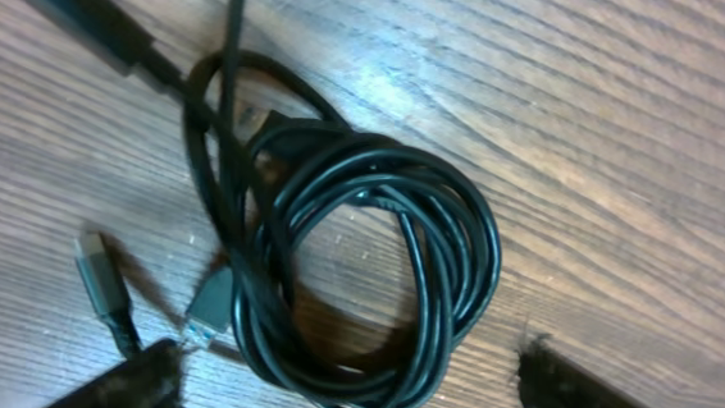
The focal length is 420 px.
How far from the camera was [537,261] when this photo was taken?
181 millimetres

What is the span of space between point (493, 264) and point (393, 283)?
0.131 ft

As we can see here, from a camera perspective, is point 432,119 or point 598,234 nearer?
point 432,119

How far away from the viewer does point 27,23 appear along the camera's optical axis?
12.6 cm

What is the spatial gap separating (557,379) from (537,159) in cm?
11.1

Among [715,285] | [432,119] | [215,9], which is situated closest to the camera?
[215,9]

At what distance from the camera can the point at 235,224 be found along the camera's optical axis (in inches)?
5.47

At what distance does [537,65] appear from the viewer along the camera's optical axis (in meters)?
0.161

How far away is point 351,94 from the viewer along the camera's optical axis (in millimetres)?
150

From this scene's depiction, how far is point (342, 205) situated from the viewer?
6.22 inches

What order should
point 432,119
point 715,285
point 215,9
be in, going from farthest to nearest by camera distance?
point 715,285
point 432,119
point 215,9

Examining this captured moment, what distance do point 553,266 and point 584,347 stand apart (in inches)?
1.89

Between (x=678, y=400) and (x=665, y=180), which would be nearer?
(x=665, y=180)

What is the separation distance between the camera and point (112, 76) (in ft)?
0.438

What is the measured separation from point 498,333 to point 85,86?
0.186m

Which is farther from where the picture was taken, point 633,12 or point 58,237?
point 633,12

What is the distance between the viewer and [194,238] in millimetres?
150

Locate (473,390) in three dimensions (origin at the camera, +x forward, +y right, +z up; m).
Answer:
(0.190, 0.051, -0.086)

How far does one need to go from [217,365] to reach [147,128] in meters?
0.094

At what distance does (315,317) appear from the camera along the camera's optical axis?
0.166 meters

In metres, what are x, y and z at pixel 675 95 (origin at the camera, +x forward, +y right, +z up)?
(0.176, 0.131, 0.045)

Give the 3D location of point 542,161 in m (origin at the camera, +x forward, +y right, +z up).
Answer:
(0.171, 0.073, 0.017)

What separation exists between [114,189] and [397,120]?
10.3 cm
